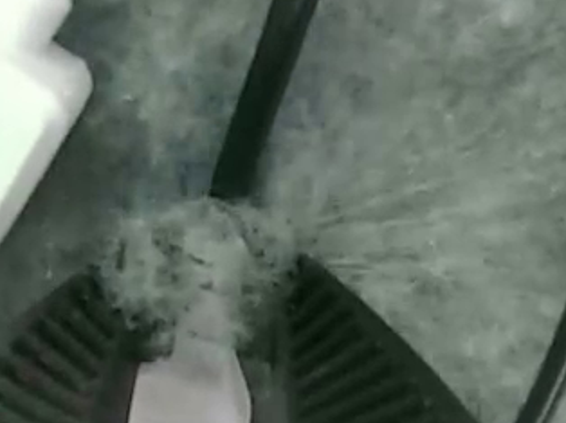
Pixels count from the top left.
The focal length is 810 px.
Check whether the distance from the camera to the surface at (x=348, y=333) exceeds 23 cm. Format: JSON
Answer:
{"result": false}
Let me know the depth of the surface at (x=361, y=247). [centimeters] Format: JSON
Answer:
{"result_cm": 13.0}
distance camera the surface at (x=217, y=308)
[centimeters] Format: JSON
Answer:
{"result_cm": 11.6}
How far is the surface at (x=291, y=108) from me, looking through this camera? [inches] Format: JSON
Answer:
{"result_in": 4.7}
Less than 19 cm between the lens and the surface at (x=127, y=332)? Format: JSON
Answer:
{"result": true}
